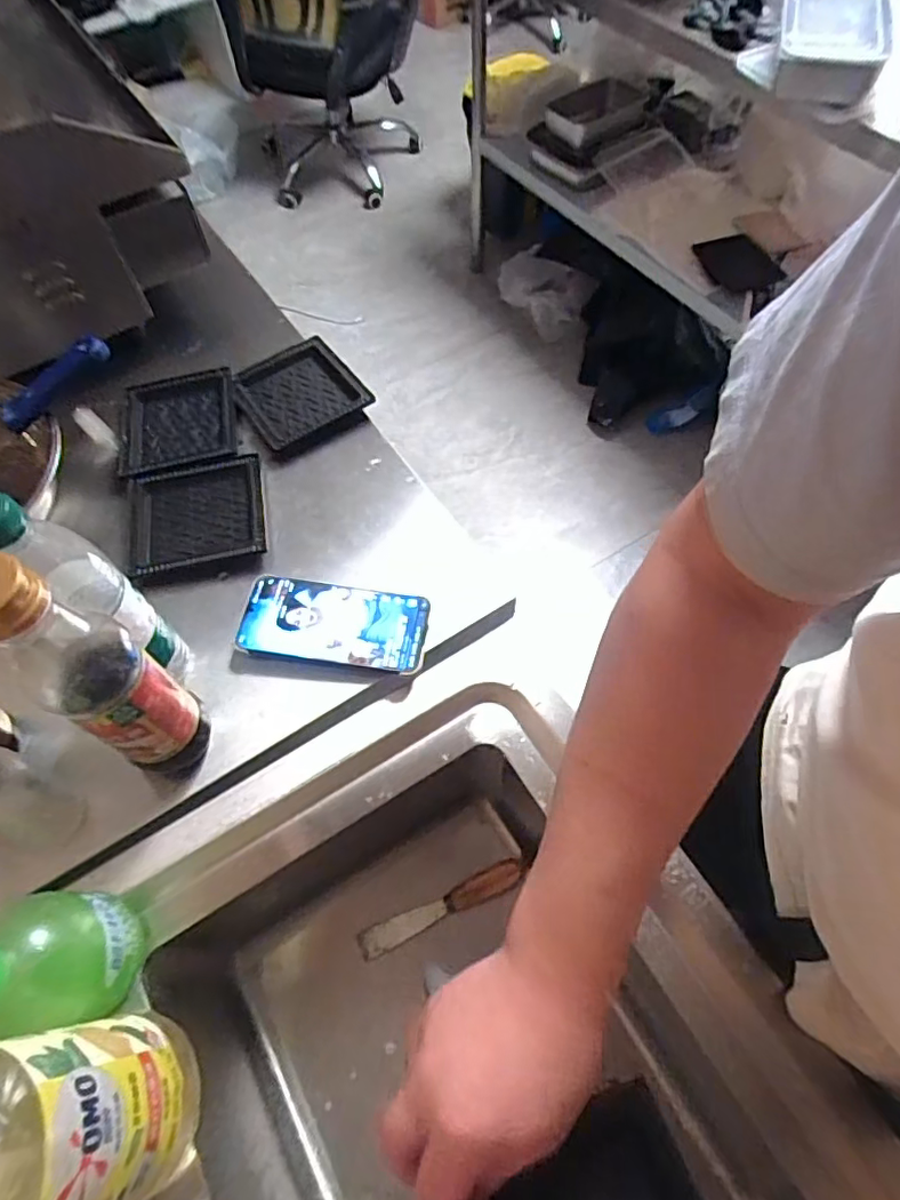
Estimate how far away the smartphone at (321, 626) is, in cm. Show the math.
Opposite edges: (243, 612), (426, 638)
Physical size parallel to the image plane: about 16.4 cm
Size in pixels = sqrt((426 - 243)^2 + (638 - 612)^2) = 185 px
Focal length: about 640 px
Depth = focal length * physical size / size in pixels = 640 * 16.4 / 185 = 56.7 cm
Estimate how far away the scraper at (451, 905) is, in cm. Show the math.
Opposite edges: (360, 950), (525, 865)
Physical size parallel to the image plane: about 19.1 cm
Size in pixels = sqrt((525 - 360)^2 + (950 - 865)^2) = 186 px
Depth = focal length * physical size / size in pixels = 640 * 19.1 / 186 = 65.7 cm
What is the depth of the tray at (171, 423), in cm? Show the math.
Opposite edges: (121, 434), (236, 411)
Physical size parallel to the image plane: about 12.8 cm
Size in pixels = sqrt((236 - 121)^2 + (434 - 411)^2) = 117 px
Depth = focal length * physical size / size in pixels = 640 * 12.8 / 117 = 70.0 cm
